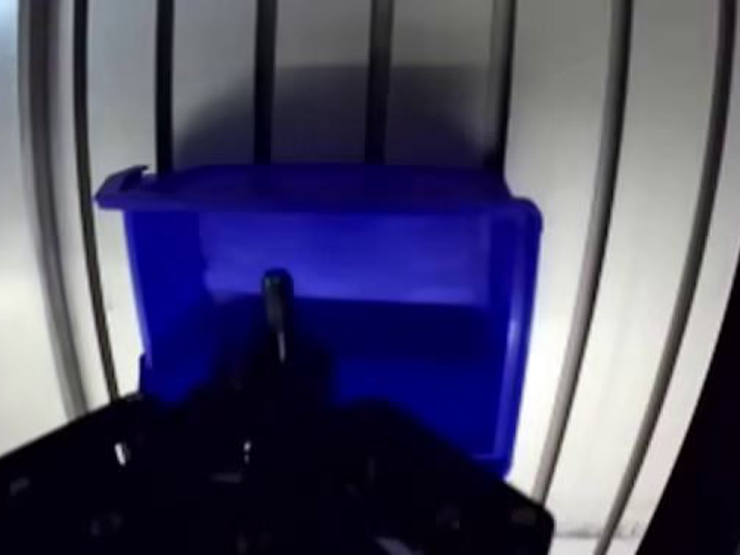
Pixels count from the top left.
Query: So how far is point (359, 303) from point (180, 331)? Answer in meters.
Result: 0.086m
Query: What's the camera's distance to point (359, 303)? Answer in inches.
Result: 10.2in
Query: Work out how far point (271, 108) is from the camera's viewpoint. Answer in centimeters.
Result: 24.1cm
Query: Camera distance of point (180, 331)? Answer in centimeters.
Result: 25.7cm
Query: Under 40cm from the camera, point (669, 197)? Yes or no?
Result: yes
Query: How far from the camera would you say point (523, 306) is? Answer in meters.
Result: 0.175m
